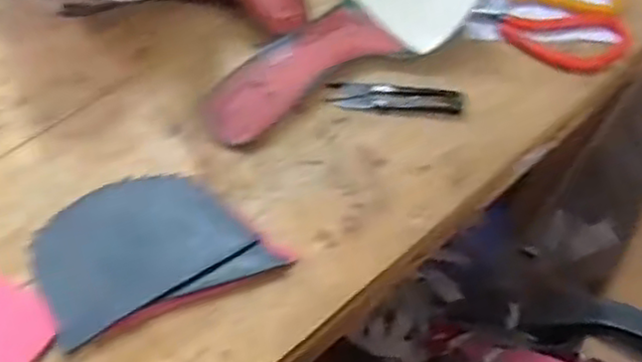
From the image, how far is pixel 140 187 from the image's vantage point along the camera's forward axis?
18.41 inches

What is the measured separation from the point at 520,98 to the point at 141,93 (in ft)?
0.95

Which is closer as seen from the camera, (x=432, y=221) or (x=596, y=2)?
(x=432, y=221)

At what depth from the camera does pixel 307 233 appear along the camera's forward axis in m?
0.47

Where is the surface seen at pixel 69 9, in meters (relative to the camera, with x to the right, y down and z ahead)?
(-0.198, -0.136, 0.542)

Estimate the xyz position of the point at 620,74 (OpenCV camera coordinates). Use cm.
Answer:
(25.0, -8.9, 54.6)

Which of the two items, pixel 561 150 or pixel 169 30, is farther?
pixel 561 150

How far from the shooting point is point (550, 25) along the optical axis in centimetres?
55.9

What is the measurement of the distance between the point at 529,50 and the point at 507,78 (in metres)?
0.04

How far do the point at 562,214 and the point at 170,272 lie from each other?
0.96m

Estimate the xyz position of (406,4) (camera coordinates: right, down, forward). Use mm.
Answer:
(69, -142, 533)

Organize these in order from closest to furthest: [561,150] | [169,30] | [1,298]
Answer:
[1,298]
[169,30]
[561,150]

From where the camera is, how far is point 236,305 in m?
0.44

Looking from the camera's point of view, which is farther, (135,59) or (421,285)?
(421,285)

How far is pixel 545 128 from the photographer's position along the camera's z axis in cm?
51.9

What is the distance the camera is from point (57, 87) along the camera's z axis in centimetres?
51.8

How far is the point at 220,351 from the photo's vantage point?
0.43 metres

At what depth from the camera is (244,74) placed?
521mm

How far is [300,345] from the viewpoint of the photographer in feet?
1.44

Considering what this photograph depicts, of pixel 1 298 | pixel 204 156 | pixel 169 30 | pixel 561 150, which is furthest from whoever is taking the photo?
pixel 561 150

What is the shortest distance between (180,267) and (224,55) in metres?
0.18

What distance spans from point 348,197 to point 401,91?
0.10 meters

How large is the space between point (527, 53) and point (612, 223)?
756 millimetres
